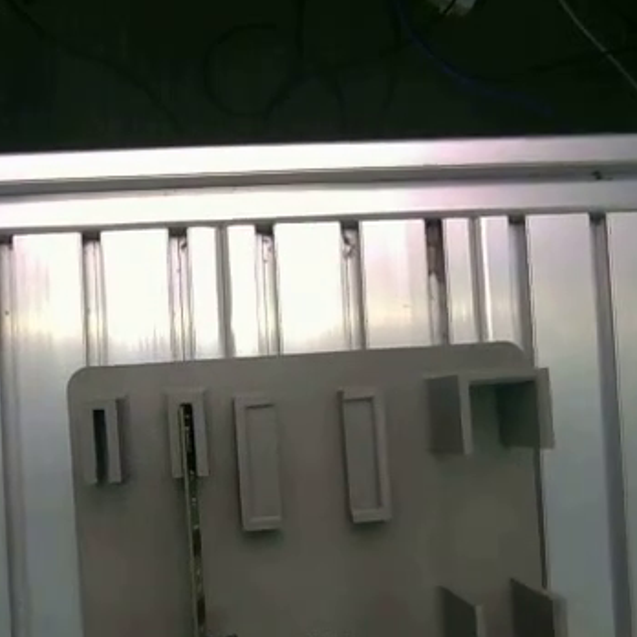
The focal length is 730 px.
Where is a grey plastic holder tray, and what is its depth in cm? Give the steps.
Position in the image: (368, 480)
Opposite edges: (83, 594), (541, 562)
Size in the image = √((541 − 83)² + (594 − 562)²) = 459 px
Physical size ≈ 20.6 cm
Depth = focal length × physical size ÷ size in the image = 730 × 20.6 ÷ 459 = 32.8 cm
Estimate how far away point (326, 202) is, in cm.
33.7
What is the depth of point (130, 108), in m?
1.15
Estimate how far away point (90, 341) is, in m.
0.33
